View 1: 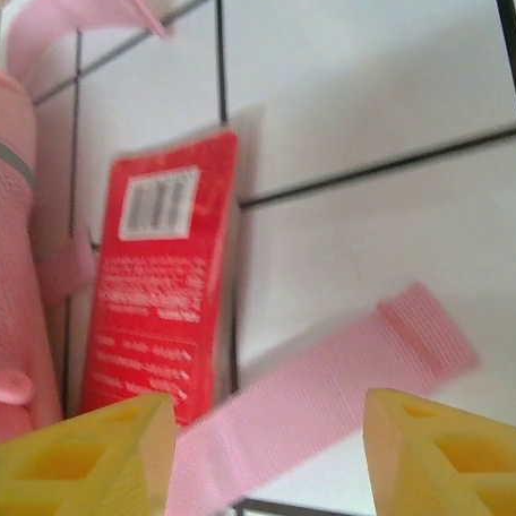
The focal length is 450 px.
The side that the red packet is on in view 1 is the left.
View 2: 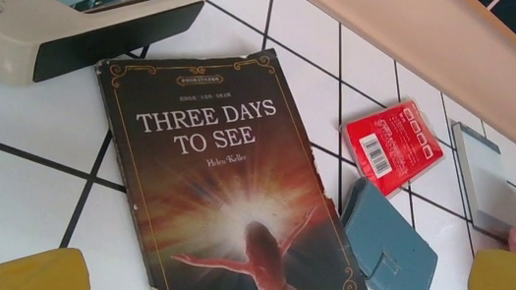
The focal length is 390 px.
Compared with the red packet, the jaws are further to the left in the image.
